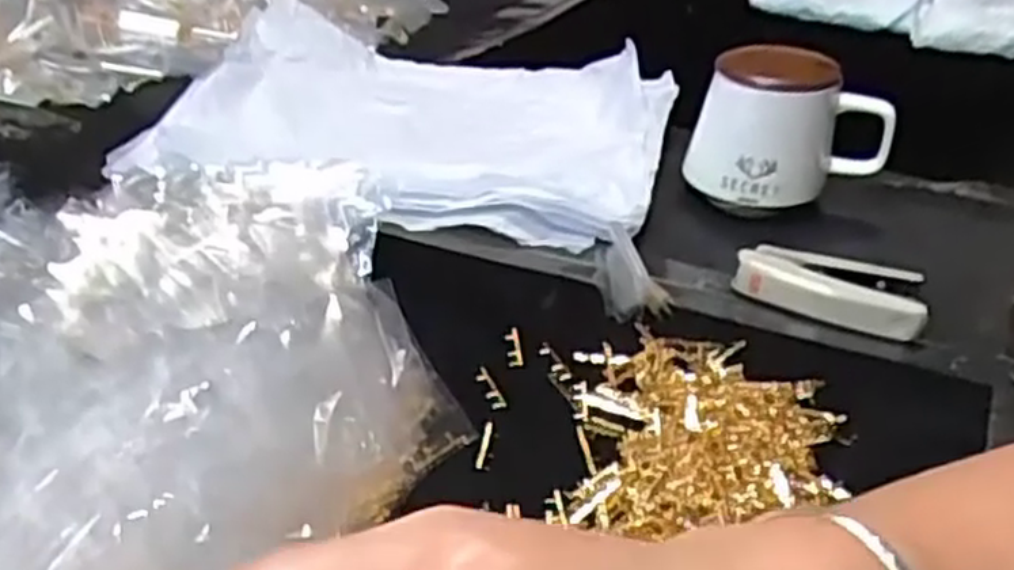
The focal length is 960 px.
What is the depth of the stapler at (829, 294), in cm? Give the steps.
Opposite edges: (735, 272), (928, 311)
True size ≈ 11.3 cm
Apparent size = sqrt((928 - 735)^2 + (311 - 272)^2) = 197 px
Depth = focal length * true size / apparent size = 960 * 11.3 / 197 = 55.1 cm
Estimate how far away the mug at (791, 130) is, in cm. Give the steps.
Opposite edges: (692, 131), (895, 130)
True size ≈ 13.2 cm
Apparent size = sqrt((895 - 692)^2 + (131 - 130)^2) = 203 px
Depth = focal length * true size / apparent size = 960 * 13.2 / 203 = 62.4 cm
